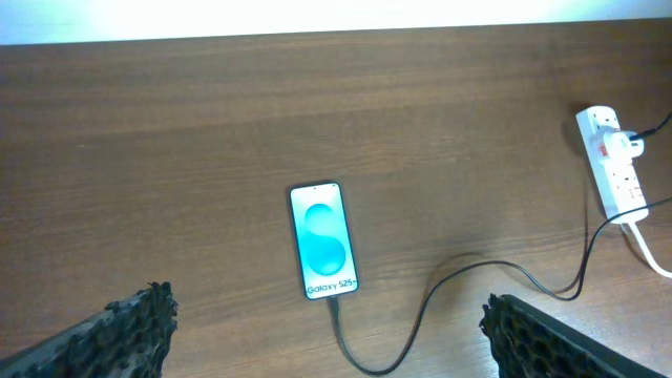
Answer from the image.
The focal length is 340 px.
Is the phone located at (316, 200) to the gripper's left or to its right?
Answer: left
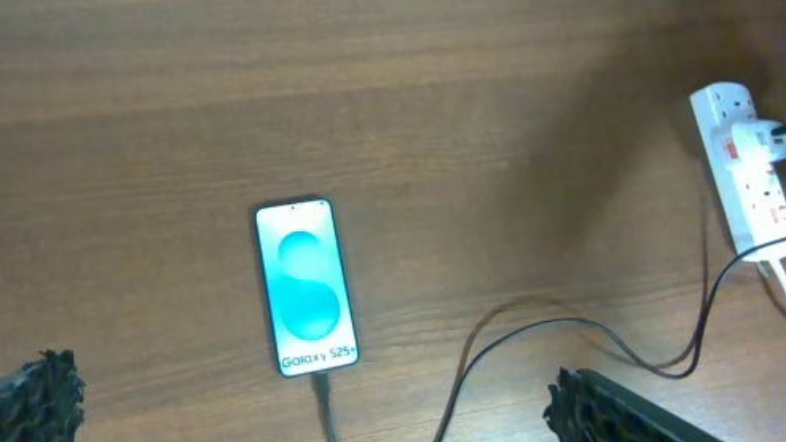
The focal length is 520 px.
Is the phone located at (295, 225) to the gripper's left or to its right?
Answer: left
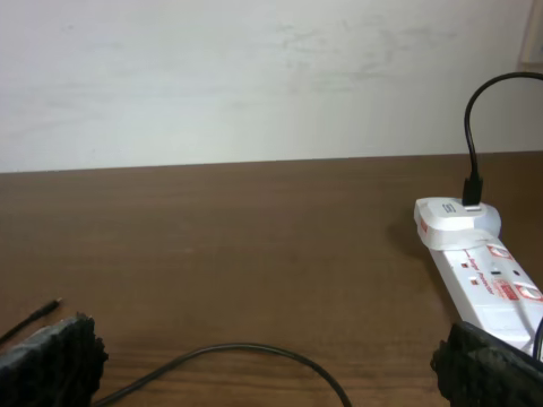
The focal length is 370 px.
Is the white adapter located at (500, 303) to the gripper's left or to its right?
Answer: right
